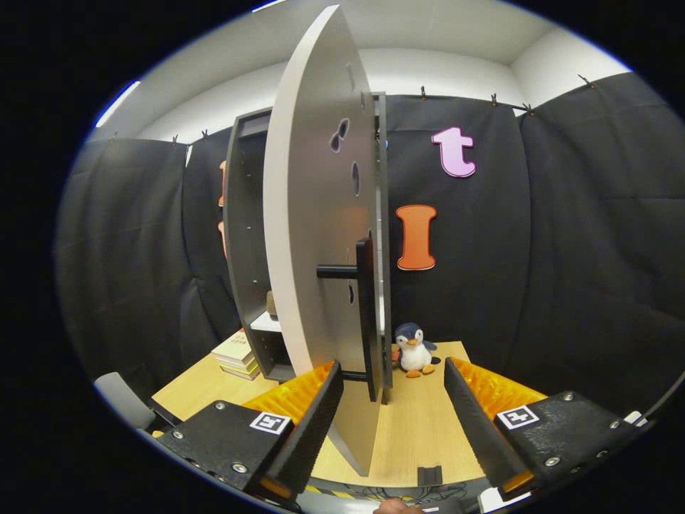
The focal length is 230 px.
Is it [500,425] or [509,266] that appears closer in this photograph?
[500,425]

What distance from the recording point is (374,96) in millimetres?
357

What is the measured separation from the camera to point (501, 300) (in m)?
0.813

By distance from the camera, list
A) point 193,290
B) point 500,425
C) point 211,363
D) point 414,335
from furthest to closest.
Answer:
1. point 193,290
2. point 211,363
3. point 414,335
4. point 500,425

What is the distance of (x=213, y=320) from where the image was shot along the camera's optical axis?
3.711 ft

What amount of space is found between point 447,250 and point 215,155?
1.342 m

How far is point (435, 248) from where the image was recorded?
2.834 ft

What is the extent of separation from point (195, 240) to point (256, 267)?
768 millimetres

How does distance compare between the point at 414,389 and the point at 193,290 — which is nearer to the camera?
the point at 414,389

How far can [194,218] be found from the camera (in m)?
1.093

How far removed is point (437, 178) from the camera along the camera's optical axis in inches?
32.42

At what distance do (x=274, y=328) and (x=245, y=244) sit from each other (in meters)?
0.248

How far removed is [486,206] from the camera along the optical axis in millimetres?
788

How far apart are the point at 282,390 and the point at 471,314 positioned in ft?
3.197

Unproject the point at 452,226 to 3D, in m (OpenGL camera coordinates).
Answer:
(0.423, 0.141, -0.837)

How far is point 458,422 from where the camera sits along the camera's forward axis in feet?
1.337

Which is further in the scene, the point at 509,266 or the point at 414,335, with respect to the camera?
the point at 509,266

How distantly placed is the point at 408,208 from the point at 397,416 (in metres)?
0.821

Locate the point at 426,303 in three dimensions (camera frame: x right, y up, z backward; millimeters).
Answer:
(342, -223, -903)

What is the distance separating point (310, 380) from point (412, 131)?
1021 mm

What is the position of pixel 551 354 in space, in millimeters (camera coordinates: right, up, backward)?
(868, -485, -610)

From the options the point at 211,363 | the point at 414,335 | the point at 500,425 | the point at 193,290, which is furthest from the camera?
the point at 193,290

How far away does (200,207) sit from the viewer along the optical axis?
1.089 m
